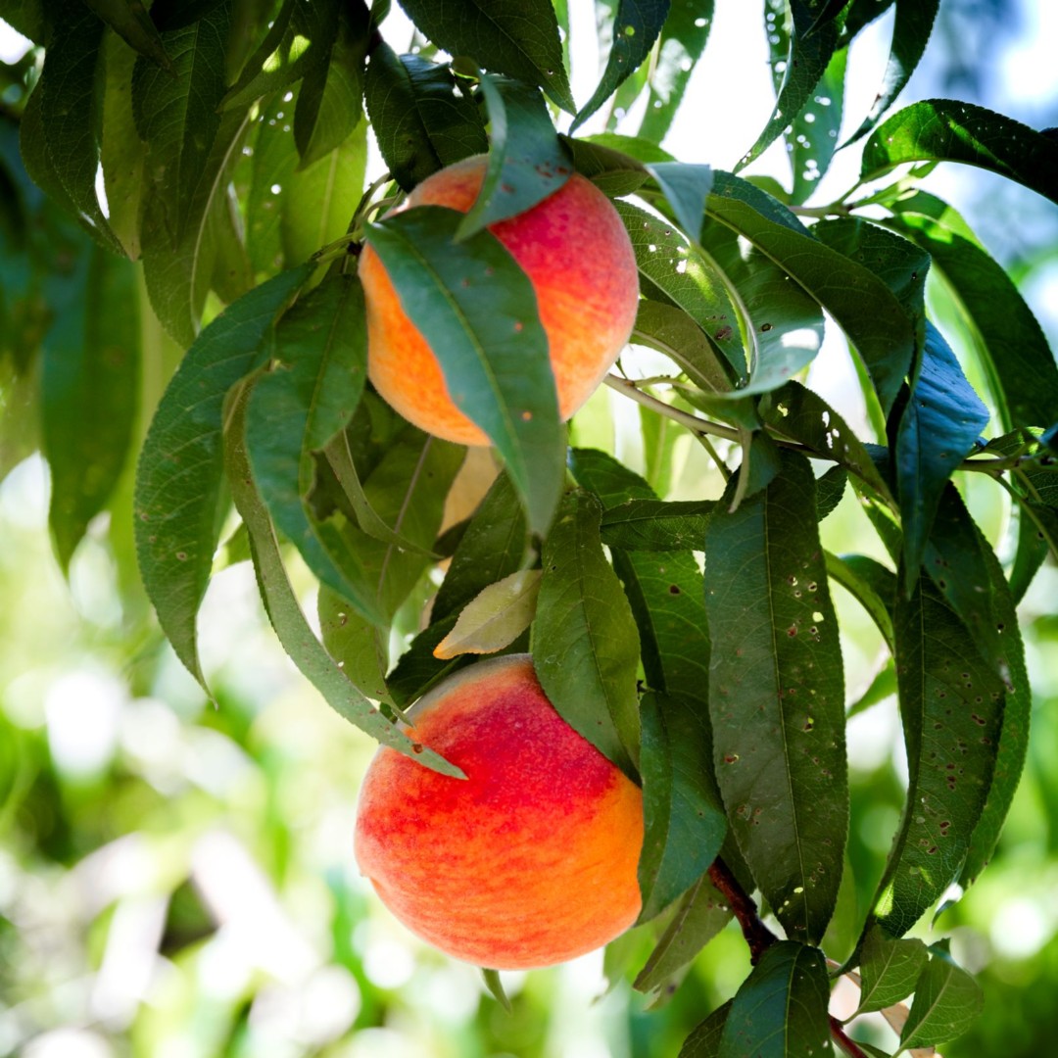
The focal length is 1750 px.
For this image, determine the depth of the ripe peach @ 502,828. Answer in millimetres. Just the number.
428
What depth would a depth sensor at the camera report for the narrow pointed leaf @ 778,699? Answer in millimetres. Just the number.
413
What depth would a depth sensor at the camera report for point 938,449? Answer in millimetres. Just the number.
385
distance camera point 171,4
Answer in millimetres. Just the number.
449
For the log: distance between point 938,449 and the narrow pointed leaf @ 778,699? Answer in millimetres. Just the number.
71
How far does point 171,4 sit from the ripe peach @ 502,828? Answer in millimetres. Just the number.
226
